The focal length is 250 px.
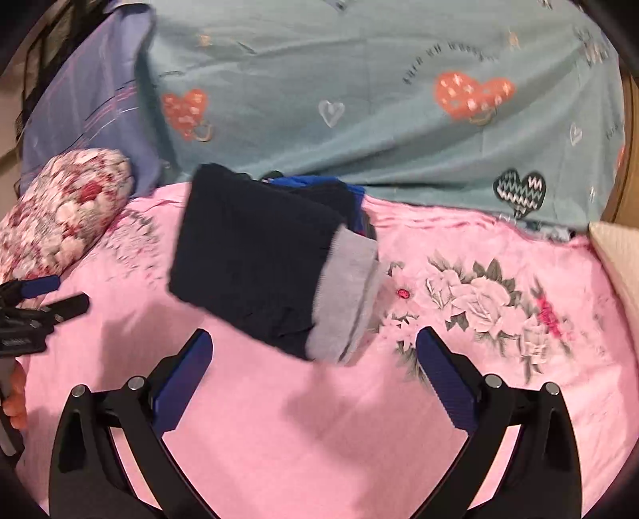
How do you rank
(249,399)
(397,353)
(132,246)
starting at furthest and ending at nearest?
(132,246), (397,353), (249,399)

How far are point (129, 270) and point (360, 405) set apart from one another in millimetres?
420

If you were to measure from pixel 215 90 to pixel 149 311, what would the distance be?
438 millimetres

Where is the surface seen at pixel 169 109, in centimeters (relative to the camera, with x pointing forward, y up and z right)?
(42.6, 36.3, -35.0)

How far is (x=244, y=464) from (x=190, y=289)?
0.616 ft

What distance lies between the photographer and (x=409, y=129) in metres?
0.361

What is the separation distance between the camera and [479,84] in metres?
0.276

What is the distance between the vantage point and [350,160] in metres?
0.423

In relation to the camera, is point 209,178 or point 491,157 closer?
point 209,178

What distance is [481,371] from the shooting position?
0.663ft

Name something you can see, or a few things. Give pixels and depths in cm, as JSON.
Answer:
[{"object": "blue garment", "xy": [307, 180], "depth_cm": 32.8}, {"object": "pants", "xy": [256, 256], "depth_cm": 21.6}, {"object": "grey waistband", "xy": [348, 292], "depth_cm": 19.6}]

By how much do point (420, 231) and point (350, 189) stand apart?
0.501 feet

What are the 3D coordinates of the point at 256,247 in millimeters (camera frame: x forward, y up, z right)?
(215, 12, -53)

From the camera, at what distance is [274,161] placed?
47.9 centimetres

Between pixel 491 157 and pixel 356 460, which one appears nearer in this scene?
pixel 356 460

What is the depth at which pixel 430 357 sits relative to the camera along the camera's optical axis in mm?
96

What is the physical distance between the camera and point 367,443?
165mm

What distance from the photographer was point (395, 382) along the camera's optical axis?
209 mm
